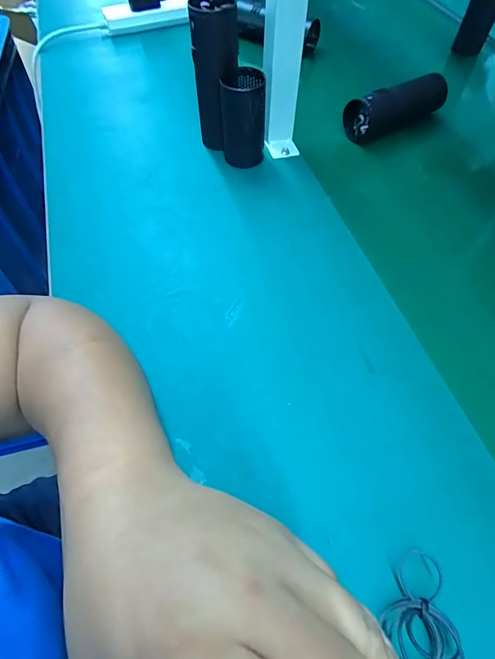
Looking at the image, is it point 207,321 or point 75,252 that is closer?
point 207,321

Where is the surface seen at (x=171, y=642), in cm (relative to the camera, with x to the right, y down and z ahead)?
(-2.0, 8.1, 10.2)

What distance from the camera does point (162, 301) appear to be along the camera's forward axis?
415mm

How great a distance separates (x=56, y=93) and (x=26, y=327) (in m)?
0.565

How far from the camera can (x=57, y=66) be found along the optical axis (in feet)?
2.245

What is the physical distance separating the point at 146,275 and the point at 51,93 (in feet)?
1.480

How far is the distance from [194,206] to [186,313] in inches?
6.48

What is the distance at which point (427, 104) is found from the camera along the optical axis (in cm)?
58.5

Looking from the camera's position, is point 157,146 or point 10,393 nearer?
point 10,393

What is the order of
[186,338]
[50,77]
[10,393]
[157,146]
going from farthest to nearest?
[50,77] > [157,146] > [186,338] > [10,393]

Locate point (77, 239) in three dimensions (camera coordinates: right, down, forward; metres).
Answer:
(-0.203, -0.108, 0.469)

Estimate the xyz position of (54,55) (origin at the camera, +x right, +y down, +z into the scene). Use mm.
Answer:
(-345, -491, 701)

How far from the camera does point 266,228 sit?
1.538 feet

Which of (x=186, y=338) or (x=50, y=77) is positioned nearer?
(x=186, y=338)

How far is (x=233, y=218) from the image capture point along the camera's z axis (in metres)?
0.480

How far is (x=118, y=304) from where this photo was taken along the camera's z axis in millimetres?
414

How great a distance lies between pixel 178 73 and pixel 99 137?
0.643 feet

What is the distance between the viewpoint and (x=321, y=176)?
2.075 ft

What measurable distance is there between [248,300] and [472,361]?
538mm

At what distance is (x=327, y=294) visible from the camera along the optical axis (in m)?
0.424

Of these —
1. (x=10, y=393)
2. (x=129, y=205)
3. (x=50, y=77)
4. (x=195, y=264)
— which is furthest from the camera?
(x=50, y=77)

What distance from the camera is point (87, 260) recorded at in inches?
17.59

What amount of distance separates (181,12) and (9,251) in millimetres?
557
